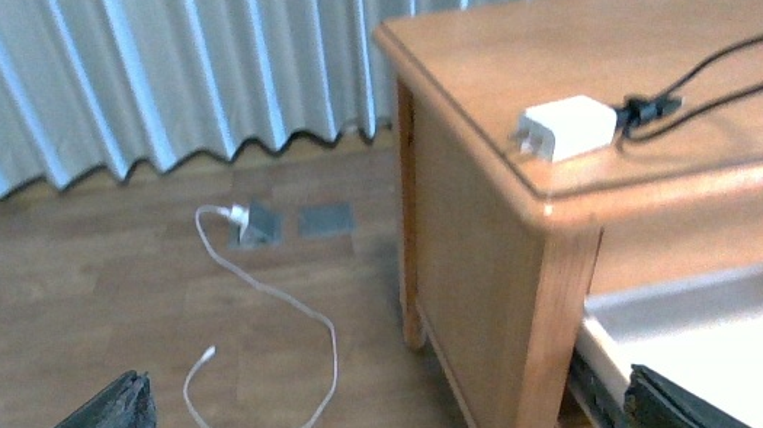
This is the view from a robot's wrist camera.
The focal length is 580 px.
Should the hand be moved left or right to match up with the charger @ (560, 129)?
right
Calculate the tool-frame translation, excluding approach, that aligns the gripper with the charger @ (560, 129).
13.5 cm right; 2.7 cm down
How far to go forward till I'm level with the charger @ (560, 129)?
approx. 27.1 cm
